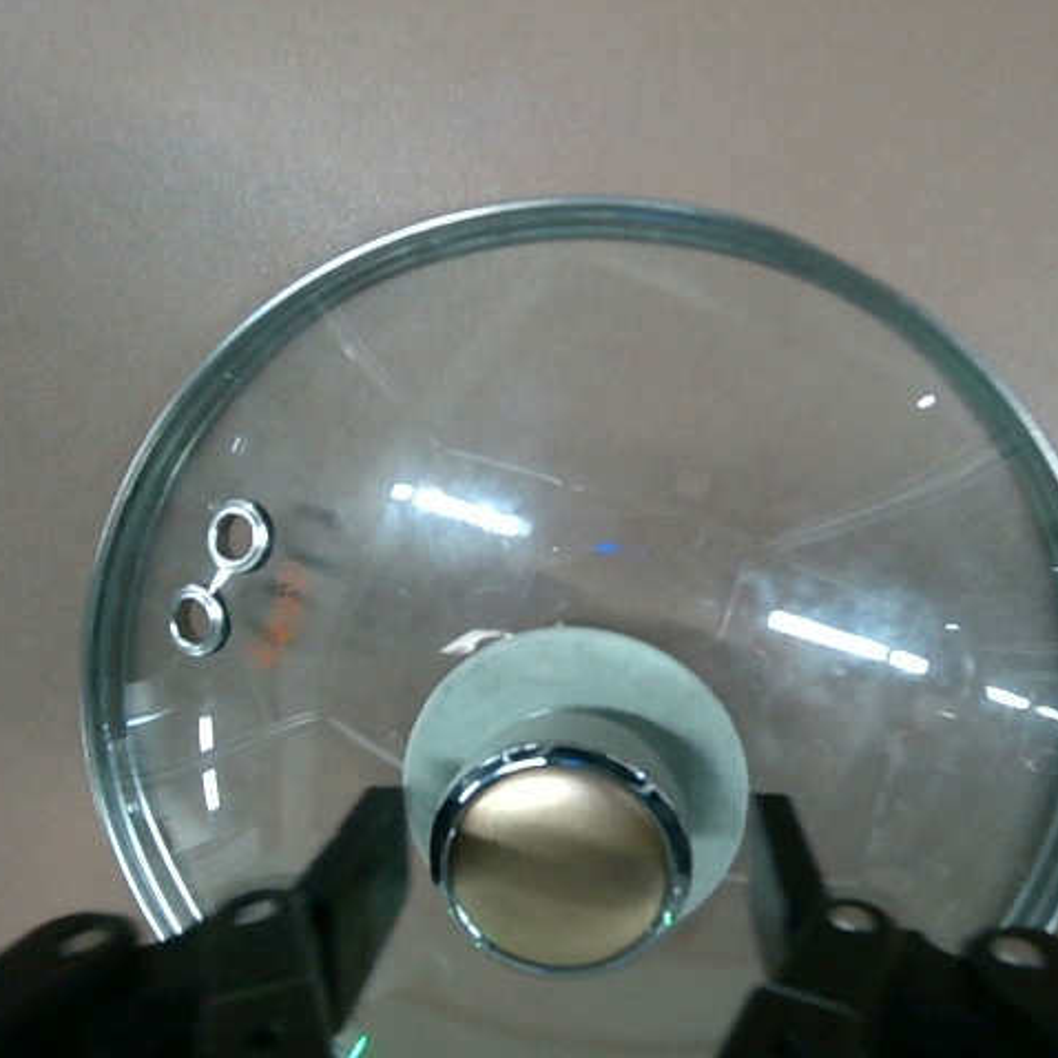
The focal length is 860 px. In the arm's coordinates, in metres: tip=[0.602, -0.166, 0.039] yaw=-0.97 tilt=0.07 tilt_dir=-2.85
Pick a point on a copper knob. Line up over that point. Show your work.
Copper knob: pixel (561, 859)
Spot straight below the gripper: (577, 860)
Error right in the picture ≈ 0.000 m
Error up in the picture ≈ 0.014 m
Picture right, in the arm's axes = (cos(yaw), sin(yaw)) = (cos(-0.97), sin(-0.97)) = (0.565, -0.825)
Picture up, in the arm's axes = (-sin(yaw), cos(yaw)) = (0.825, 0.565)
Move = error right × picture right + error up × picture up = 0.000 × (0.565, -0.825) + 0.014 × (0.825, 0.565) = (0.012, 0.008) m
New position = tip + move = (0.602, -0.166) + (0.012, 0.008) = (0.614, -0.158) m
Distance to move = √(0.012² + 0.008²) = 0.014 m
Lined up before moving (within 0.02 m)? 0.014 < 0.02, so yes
